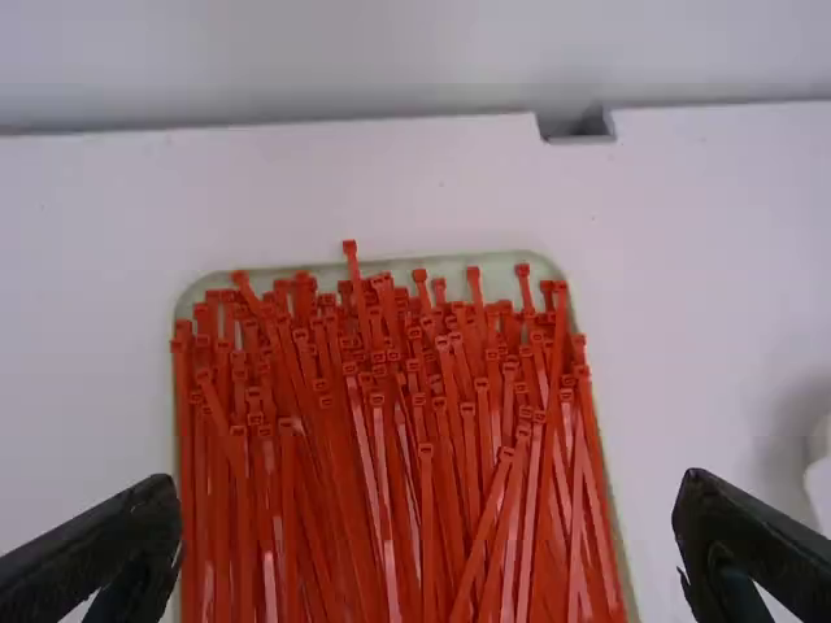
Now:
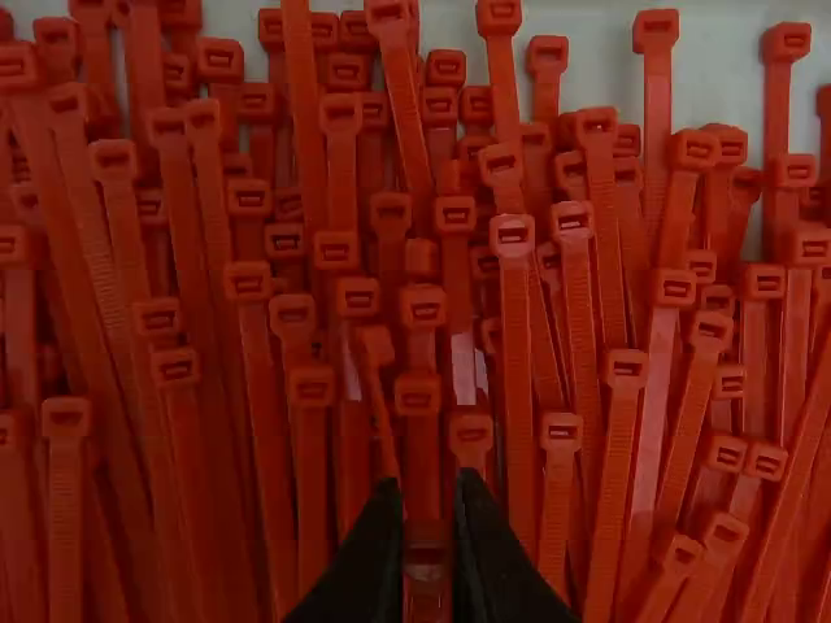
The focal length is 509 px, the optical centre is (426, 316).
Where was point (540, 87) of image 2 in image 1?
[438, 295]
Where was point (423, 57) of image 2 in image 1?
[396, 290]
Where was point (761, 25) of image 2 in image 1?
[513, 264]
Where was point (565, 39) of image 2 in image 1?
[444, 278]
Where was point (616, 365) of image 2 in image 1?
[477, 384]
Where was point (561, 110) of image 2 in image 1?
[446, 301]
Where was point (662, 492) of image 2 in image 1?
[503, 428]
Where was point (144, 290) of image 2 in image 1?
[314, 376]
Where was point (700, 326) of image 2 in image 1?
[505, 367]
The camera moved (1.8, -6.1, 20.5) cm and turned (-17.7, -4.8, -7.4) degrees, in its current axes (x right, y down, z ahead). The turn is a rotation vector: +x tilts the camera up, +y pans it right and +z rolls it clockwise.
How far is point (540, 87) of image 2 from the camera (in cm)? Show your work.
Match in image 1: (438, 295)
Lens distortion: small
Without the rotation = (438, 295) rotated by (17.7, 4.8, 7.4) degrees = (497, 135)
Disparity in y = 135 - 87 = 48 px
Pixels from centre = 135 - 316 = -181 px
Depth = (focal length * move down - pixels from centre * move ahead) / disparity = (509 * (-6.1) - (-181) * 20.5) / 48 = (-3104.9 - (-3710.5)) / 48 = 605.6 / 48 = 12.6 cm
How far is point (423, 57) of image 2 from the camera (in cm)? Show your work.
Match in image 1: (396, 290)
Lens distortion: small
Without the rotation = (396, 290) rotated by (17.7, 4.8, 7.4) degrees = (453, 124)
Disparity in y = 124 - 57 = 67 px
Pixels from centre = 124 - 316 = -192 px
Depth = (focal length * move down - pixels from centre * move ahead) / disparity = (509 * (-6.1) - (-192) * 20.5) / 67 = (-3104.9 - (-3936)) / 67 = 831.1 / 67 = 12.4 cm
